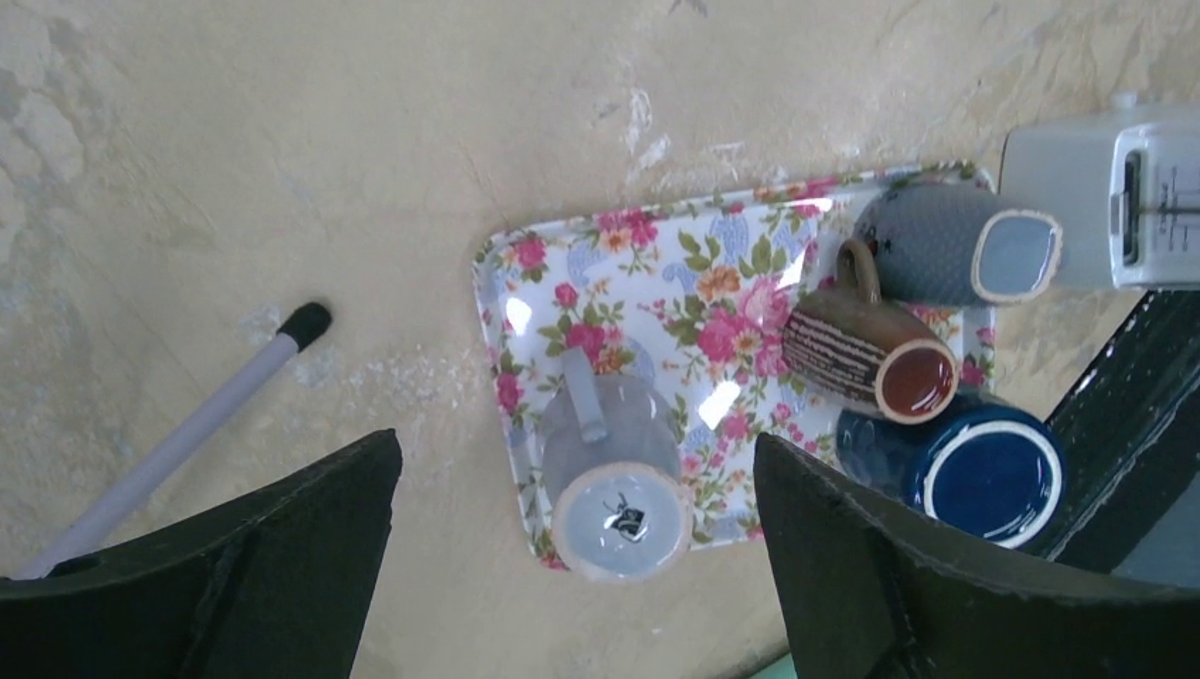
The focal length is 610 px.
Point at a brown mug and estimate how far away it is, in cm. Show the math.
Pixel: (863, 350)
Edge pixels: (818, 385), (908, 314)
Size in pixels = √((908 − 818)² + (385 − 314)²) = 115 px
Actual size ≈ 5.6 cm
Distance from the camera = focal length × actual size / size in pixels = 610 × 5.6 / 115 = 29.7 cm
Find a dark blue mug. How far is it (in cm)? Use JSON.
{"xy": [968, 466], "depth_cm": 29.6}
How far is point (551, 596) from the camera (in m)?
0.401
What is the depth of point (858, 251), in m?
0.321
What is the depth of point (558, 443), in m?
0.309
